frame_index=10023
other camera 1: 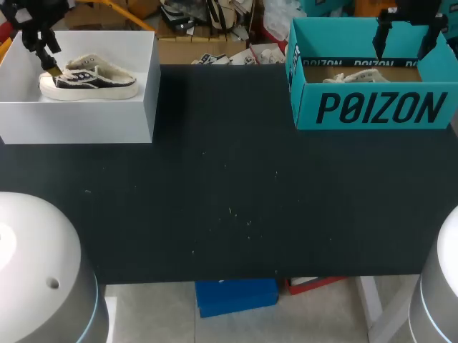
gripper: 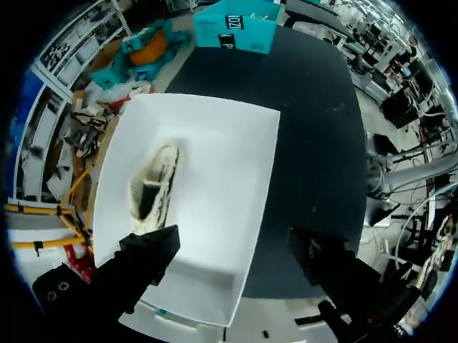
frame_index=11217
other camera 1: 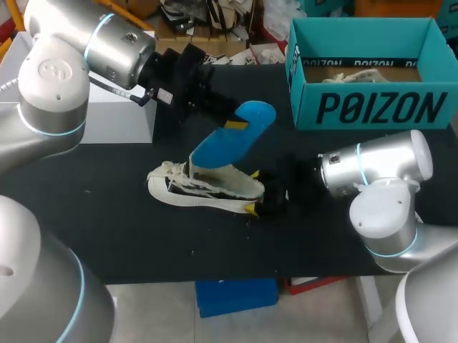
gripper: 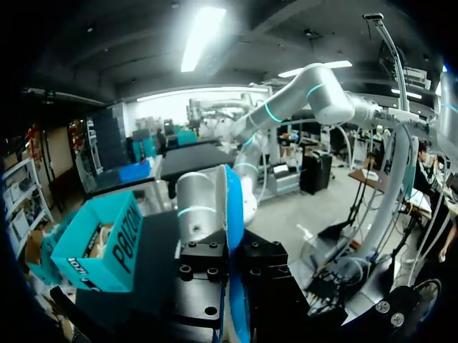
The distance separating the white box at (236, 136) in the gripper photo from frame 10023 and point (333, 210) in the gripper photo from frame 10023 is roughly 31.9 cm.
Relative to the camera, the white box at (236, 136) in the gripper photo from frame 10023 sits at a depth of 33.9 cm.
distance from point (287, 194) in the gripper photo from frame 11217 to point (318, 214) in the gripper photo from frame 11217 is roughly 60.6 cm
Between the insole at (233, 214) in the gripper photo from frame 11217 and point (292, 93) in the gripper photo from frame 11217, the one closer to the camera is the insole at (233, 214) in the gripper photo from frame 11217.
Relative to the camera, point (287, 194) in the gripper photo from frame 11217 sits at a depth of 211.2 cm.
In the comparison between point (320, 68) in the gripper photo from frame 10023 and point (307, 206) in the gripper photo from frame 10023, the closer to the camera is point (307, 206) in the gripper photo from frame 10023.
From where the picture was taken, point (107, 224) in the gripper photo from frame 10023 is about 22.6 cm away.
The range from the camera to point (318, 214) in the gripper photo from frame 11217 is 159.9 cm.
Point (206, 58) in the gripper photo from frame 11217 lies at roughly 282.0 cm from the camera.
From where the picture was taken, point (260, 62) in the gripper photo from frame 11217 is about 319.4 cm away.
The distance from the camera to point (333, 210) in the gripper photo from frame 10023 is 33.5 cm.
